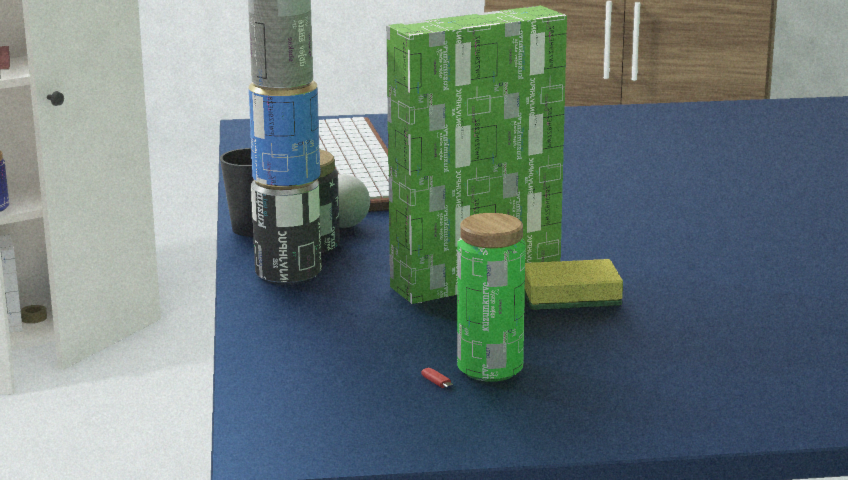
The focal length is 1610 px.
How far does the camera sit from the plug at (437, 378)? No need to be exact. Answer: 5 ft.
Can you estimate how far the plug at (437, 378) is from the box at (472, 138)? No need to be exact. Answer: 1 ft.
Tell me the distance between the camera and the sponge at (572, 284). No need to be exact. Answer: 6 ft.
